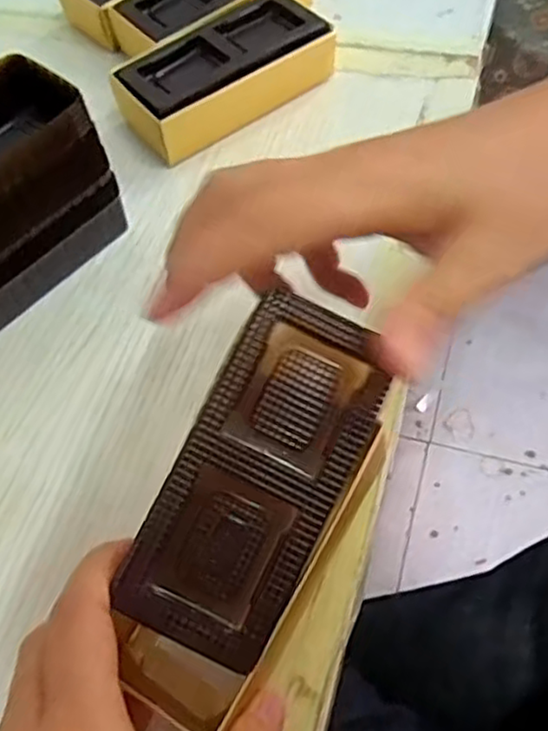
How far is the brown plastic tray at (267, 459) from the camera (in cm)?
21.5
